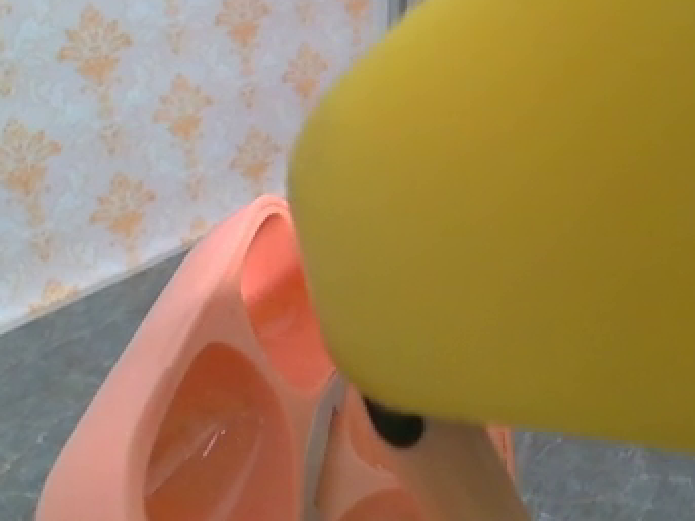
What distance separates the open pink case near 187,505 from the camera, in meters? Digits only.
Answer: 0.064
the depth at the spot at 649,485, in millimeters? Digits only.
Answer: 417
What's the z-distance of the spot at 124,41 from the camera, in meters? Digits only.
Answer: 0.601
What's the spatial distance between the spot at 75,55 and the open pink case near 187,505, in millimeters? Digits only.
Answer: 566
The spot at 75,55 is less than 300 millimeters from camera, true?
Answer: no
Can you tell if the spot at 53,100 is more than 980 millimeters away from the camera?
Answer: no
